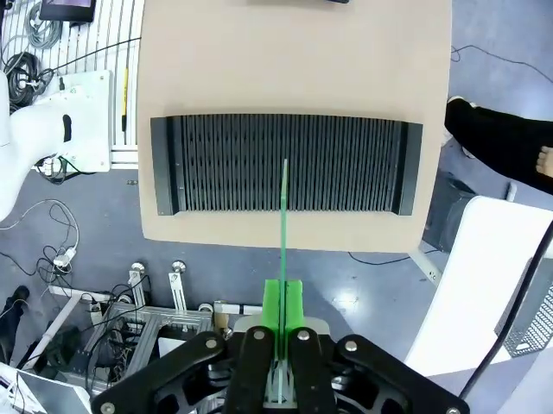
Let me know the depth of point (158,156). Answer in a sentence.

The distance from the camera to point (158,156) comes out to 50.6 centimeters.

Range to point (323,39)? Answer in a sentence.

Judging by eye, point (323,39) is 48.9 centimeters from the camera.

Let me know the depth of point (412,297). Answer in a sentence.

Measured from the camera, point (412,297) is 179.7 centimeters away.

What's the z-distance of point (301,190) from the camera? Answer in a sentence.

Looking through the camera, point (301,190) is about 56.6 centimeters away.

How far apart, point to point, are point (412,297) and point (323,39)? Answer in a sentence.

The distance of point (412,297) from point (323,39) is about 174.2 centimeters.

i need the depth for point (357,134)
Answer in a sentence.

In camera coordinates, point (357,134) has a depth of 53.1 centimeters.

